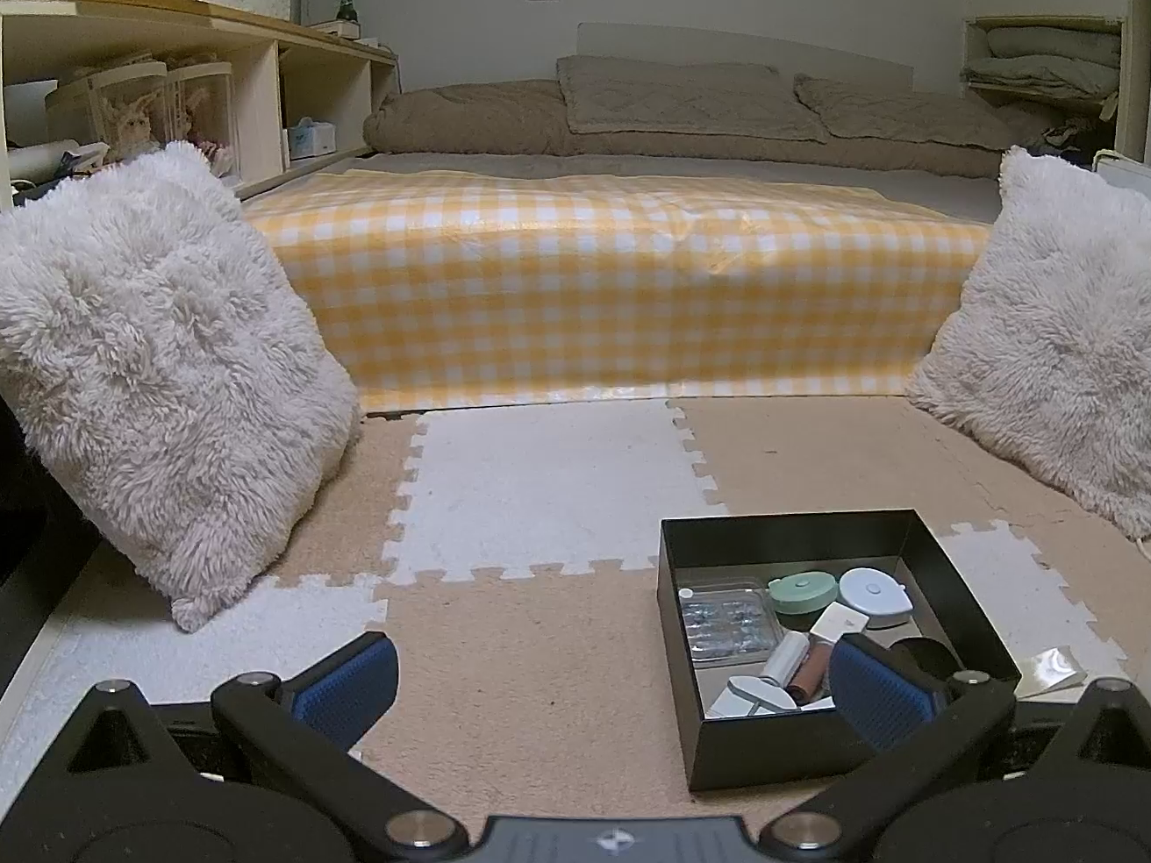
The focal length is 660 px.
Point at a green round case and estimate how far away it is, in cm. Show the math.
Location: (804, 594)
Edges: (771, 598), (838, 587)
Apparent span = √((838 − 771)² + (598 − 587)²) = 68 px
Physical span ≈ 4.9 cm
Distance from the camera = focal length × physical span / apparent span = 660 × 4.9 / 68 = 47.6 cm
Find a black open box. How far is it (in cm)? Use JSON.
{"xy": [950, 581], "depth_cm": 40.1}
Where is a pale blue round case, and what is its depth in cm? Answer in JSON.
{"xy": [876, 594], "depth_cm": 45.4}
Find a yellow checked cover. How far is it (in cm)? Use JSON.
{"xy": [616, 294], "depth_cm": 67.0}
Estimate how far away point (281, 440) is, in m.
0.501
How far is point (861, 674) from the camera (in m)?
0.119
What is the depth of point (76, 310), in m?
0.328
